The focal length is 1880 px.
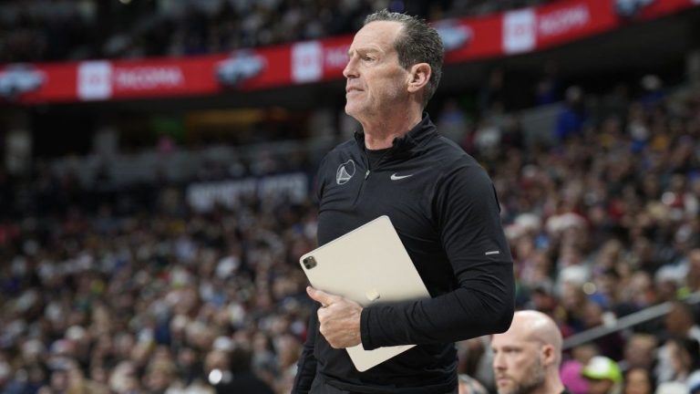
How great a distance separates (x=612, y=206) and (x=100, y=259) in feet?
52.1

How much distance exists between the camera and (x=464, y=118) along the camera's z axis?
119ft

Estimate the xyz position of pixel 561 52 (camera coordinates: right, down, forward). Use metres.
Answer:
(3.93, -2.69, 34.97)

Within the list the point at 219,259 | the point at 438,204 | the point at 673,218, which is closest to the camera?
the point at 438,204

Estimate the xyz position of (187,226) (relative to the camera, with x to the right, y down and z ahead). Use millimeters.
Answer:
(-2985, 544, 34437)

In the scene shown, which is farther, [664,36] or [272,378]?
[664,36]

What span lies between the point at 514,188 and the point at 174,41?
2051 centimetres

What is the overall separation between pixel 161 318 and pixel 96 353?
1.53 m

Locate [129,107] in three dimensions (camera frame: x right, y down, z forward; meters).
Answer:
(-5.50, -2.24, 46.91)

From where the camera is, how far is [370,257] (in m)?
4.11

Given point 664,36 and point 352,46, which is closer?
point 352,46

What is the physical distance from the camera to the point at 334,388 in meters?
4.33

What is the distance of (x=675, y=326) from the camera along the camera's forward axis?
12500 millimetres

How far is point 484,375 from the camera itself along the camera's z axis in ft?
36.2

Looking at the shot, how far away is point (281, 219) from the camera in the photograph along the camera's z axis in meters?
31.5

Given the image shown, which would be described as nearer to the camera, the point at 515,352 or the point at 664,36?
the point at 515,352

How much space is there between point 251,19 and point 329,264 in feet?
125

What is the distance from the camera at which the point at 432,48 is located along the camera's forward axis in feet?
14.5

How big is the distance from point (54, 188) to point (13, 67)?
2787 millimetres

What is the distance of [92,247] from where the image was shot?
115ft

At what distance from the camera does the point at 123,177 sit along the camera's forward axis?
145ft

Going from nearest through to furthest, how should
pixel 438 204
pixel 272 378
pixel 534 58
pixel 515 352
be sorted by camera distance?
pixel 438 204 → pixel 515 352 → pixel 272 378 → pixel 534 58

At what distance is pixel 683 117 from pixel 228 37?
19.6 metres
